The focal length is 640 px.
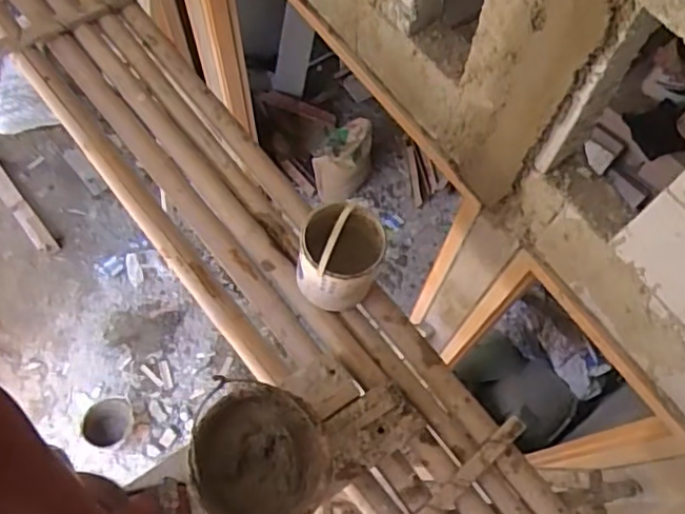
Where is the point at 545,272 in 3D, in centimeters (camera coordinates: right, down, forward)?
(42.8, 3.2, 135.4)

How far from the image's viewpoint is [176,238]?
5.278 ft

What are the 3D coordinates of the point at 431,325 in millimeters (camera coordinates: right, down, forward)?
(299, 230, 2146)

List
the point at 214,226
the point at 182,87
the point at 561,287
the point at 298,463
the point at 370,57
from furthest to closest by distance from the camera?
1. the point at 182,87
2. the point at 214,226
3. the point at 370,57
4. the point at 561,287
5. the point at 298,463

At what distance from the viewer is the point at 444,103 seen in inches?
52.14

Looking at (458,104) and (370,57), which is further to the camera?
(370,57)

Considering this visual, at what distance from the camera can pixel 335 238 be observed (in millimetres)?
1418

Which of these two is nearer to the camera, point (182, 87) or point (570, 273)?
point (570, 273)

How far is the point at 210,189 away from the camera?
170.1 cm

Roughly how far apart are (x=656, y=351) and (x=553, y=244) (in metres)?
0.268

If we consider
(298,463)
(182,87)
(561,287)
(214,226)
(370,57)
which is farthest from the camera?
(182,87)

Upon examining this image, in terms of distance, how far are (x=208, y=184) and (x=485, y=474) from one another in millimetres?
989

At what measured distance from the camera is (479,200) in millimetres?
1391

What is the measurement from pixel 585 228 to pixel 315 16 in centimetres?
88.5

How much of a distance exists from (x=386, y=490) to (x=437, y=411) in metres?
0.206

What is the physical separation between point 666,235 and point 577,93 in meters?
0.257

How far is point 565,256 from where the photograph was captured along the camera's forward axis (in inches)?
49.62

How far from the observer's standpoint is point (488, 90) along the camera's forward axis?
115.9 cm

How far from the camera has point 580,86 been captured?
0.952 meters

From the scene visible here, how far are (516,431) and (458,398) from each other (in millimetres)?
143

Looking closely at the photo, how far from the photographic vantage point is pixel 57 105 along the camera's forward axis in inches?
72.39

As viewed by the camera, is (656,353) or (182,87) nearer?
(656,353)

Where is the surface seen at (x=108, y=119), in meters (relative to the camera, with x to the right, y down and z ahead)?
(-0.658, -0.387, 1.807)
